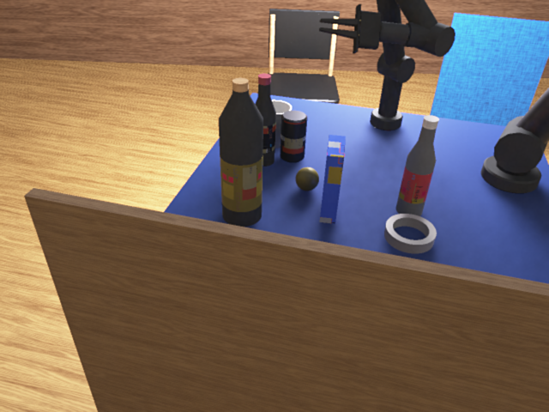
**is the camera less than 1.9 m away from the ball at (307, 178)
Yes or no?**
yes

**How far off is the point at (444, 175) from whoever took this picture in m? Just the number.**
1.227

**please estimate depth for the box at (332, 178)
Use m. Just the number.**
0.984

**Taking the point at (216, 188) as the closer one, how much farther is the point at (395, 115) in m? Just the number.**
0.273

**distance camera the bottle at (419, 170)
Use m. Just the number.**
1.004

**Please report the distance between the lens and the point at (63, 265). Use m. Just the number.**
0.707

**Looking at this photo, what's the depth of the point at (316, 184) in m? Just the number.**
1.126

